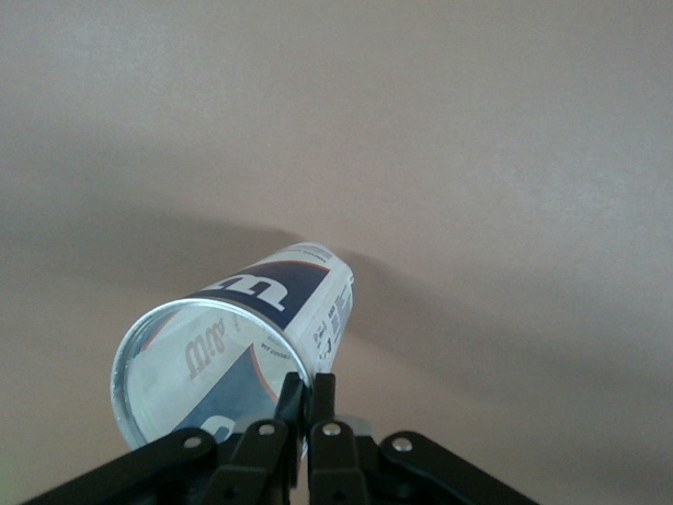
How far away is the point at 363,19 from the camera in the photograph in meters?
0.355

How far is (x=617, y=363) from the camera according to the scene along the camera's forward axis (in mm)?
405

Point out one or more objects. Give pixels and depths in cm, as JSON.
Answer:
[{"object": "can", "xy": [240, 333], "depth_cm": 23.2}]

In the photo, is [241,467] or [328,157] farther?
[328,157]

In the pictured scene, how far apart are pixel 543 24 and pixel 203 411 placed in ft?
1.260

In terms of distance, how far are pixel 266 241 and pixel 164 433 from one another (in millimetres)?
234

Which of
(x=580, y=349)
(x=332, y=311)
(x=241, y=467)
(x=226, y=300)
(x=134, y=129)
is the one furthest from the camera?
(x=580, y=349)

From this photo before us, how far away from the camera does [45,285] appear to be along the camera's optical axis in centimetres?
40.9

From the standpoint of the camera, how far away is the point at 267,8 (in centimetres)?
35.6

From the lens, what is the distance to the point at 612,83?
1.173 ft

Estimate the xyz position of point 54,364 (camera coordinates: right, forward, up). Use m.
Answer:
(-0.285, 0.425, -0.113)

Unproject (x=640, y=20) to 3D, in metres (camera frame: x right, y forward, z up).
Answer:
(0.249, 0.347, 0.191)

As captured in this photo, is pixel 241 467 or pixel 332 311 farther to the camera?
pixel 332 311

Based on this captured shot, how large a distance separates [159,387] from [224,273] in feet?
0.734

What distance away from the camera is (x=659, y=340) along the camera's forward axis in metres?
0.399

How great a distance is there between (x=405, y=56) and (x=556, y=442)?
0.398 meters

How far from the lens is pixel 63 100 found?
0.376 m

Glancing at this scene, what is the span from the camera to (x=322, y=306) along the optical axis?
0.656ft
